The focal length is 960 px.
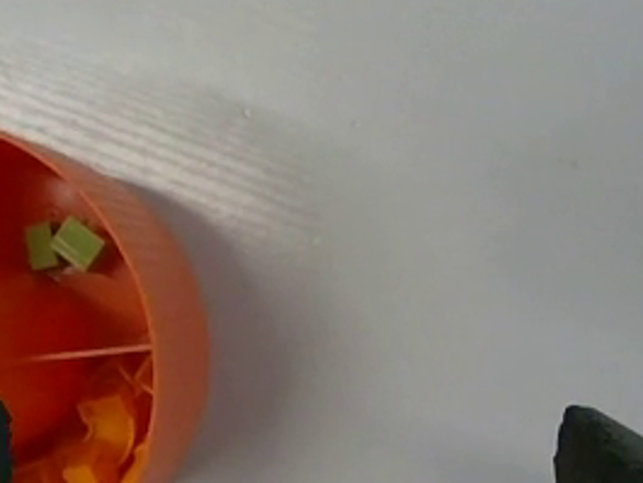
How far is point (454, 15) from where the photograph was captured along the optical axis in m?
0.354

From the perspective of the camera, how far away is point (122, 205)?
0.306m

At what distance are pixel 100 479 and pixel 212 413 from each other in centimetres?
5.9

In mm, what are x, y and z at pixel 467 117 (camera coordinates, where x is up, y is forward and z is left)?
(45, 352, -53)

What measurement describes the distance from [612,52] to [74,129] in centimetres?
20.2

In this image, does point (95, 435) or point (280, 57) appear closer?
point (95, 435)

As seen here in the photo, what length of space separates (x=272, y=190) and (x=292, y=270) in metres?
0.031

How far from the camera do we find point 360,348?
1.158ft

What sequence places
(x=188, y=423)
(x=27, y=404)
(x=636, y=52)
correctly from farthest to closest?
(x=636, y=52) → (x=188, y=423) → (x=27, y=404)

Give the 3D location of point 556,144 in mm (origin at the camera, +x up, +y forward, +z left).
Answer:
(35, 348, -85)

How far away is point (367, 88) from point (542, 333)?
110 mm

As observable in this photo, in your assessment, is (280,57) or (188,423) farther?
(280,57)

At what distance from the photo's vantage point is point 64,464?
31.7cm

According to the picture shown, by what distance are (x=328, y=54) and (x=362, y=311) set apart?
9.6cm

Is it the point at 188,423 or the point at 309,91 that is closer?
the point at 188,423

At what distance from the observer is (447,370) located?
13.74 inches

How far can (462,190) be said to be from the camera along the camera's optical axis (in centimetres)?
35.1

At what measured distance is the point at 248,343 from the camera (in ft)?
1.172

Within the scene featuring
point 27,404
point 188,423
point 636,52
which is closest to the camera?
point 27,404

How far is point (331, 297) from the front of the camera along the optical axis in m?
0.355

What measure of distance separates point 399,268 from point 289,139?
0.206 feet

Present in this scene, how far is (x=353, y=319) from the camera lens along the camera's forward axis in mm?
354

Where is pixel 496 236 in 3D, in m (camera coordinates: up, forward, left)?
(0.001, 0.349, -0.063)
